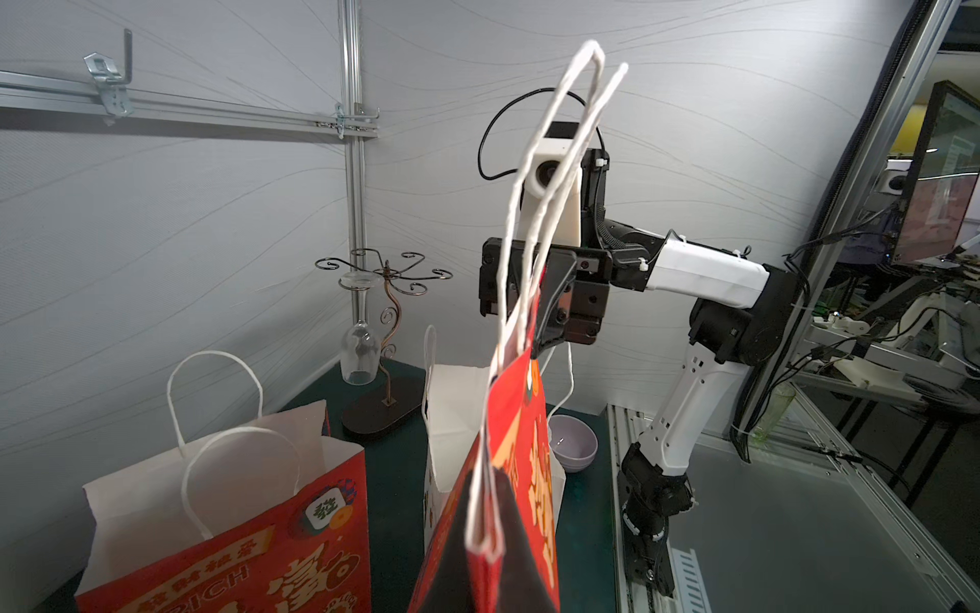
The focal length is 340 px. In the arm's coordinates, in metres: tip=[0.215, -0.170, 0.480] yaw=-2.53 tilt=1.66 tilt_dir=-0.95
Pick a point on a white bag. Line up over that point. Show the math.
White bag: at (148, 524)
Going straight down, the gripper lands at: (484, 490)
Offset right in the image ≈ -0.257 m
Offset up in the image ≈ 0.124 m (measured parallel to the ground, though from here the point appears below the landing spot)
Image right, in the arm's axes = (cos(yaw), sin(yaw)) = (cos(-2.53), sin(-2.53)) = (-0.819, -0.574)
Image up, in the arm's axes = (-sin(yaw), cos(yaw)) = (0.574, -0.819)
Move = offset right × image right + offset up × image up = -0.257 × (-0.819, -0.574) + 0.124 × (0.574, -0.819) = (0.282, 0.046) m
Goal = tip + move = (0.215, -0.170) + (0.282, 0.046) = (0.497, -0.124) m
Distance to move = √(0.282² + 0.046²) = 0.286 m
Lined up before moving (within 0.02 m)? 0.286 ≥ 0.02, so no
